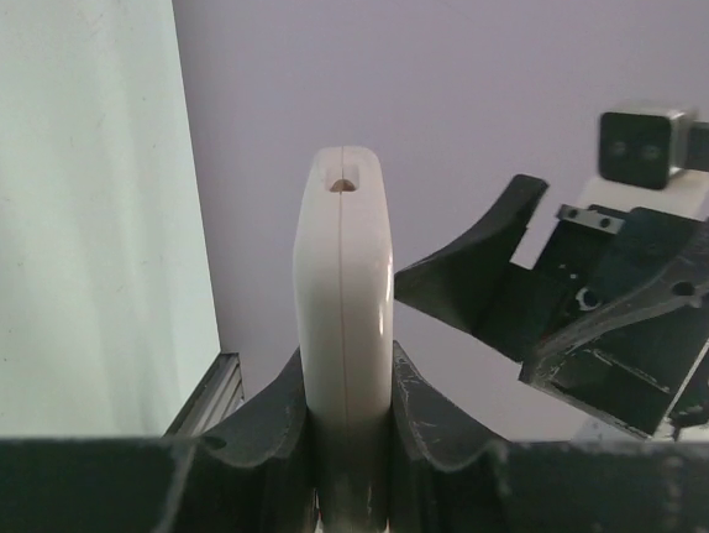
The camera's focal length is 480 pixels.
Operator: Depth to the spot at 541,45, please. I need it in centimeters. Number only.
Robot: 68.8
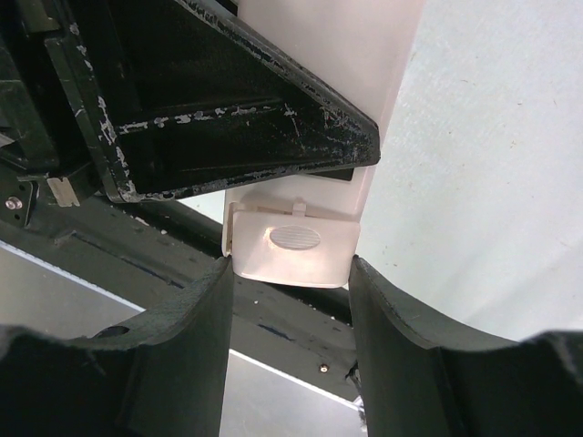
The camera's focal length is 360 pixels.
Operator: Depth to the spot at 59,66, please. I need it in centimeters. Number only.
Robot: 9.1
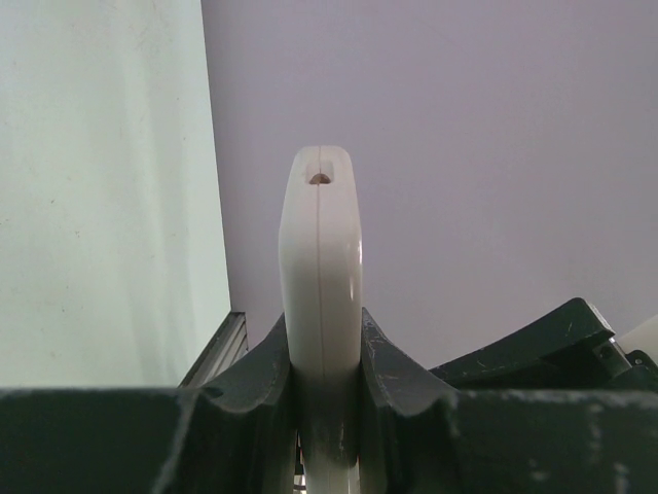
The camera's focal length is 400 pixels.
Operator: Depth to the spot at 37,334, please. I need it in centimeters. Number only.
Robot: 26.3
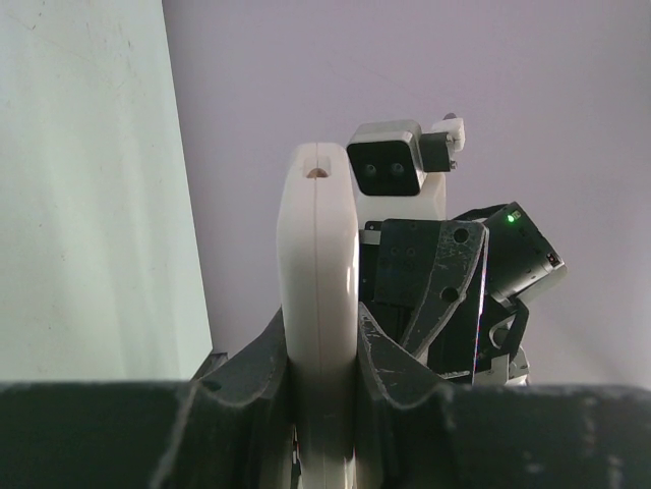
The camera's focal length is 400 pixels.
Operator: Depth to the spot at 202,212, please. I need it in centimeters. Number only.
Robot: 75.4
